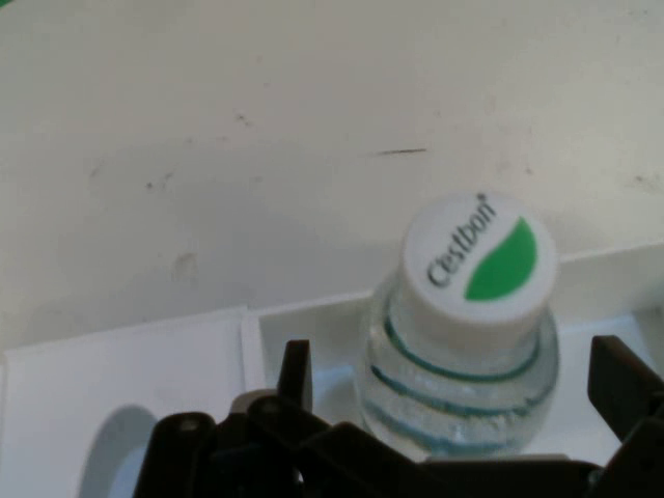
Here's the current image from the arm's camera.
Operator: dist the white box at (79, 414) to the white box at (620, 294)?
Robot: roughly 236 mm
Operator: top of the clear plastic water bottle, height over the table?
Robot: roughly 195 mm
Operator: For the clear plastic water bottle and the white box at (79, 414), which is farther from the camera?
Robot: the white box
